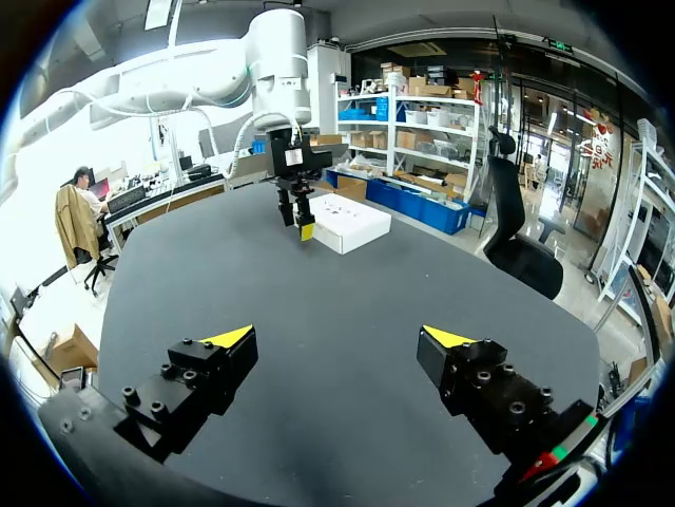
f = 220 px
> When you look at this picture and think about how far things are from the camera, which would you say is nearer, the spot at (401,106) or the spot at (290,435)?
The spot at (290,435), by the look of it.
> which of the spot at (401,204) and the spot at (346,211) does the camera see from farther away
The more distant is the spot at (401,204).
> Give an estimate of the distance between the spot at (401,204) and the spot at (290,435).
Looks like 2510 millimetres.
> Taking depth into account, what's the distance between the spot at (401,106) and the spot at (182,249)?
roughly 3063 millimetres
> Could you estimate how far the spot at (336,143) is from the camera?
Estimated at 2390 millimetres.
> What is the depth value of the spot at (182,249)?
420 millimetres.
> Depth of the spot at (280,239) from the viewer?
454 millimetres from the camera.
